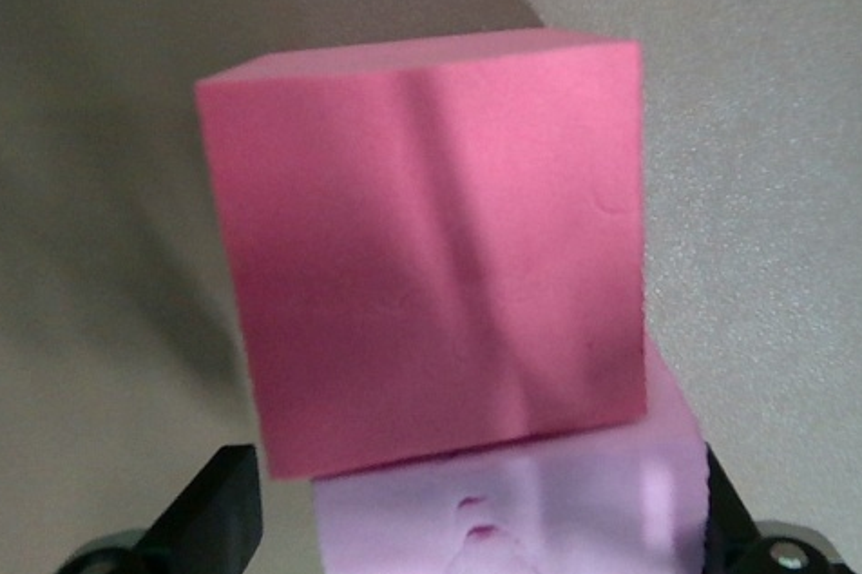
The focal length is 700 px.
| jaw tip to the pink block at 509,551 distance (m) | 0.05 |
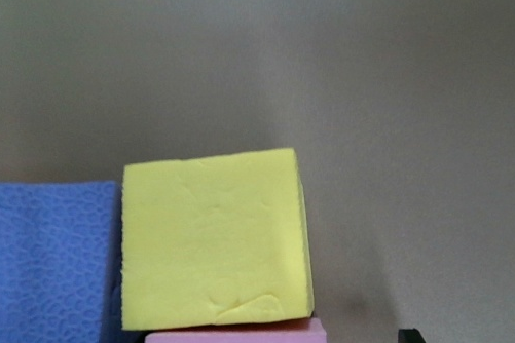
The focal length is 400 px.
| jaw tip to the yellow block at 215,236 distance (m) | 0.06 |
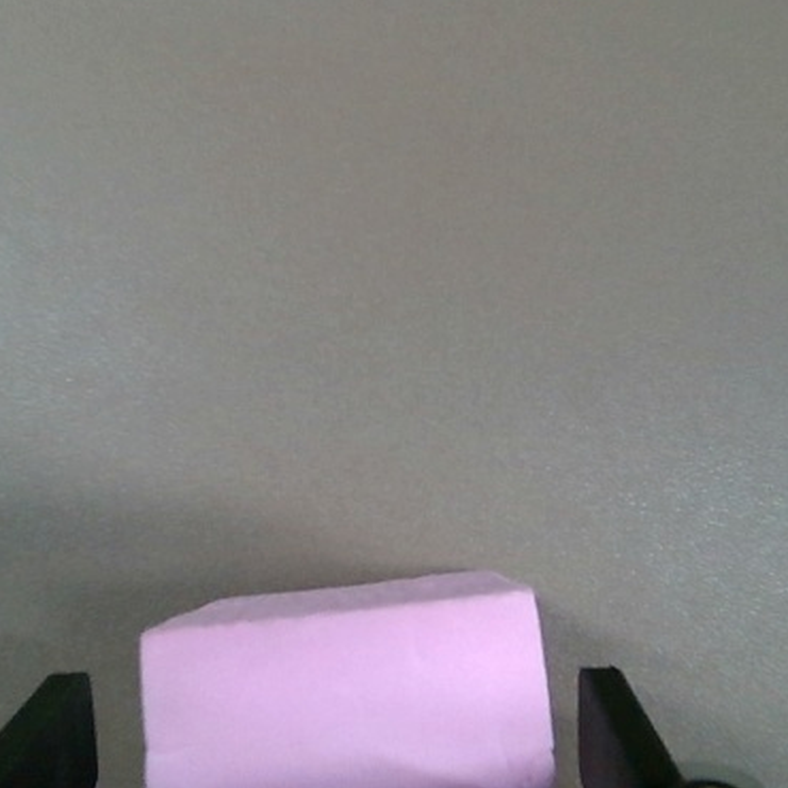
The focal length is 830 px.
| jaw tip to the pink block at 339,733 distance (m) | 0.04 |
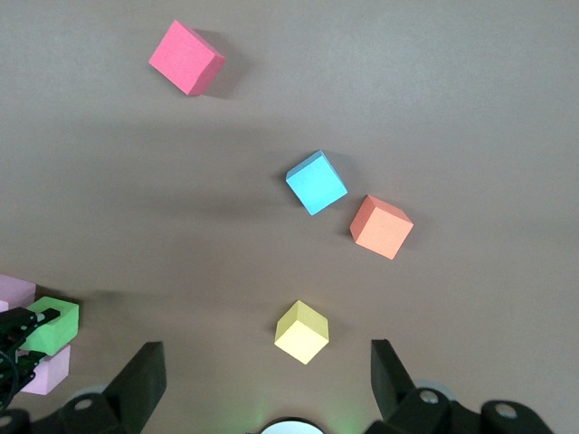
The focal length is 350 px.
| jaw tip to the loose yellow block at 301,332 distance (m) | 0.39 |
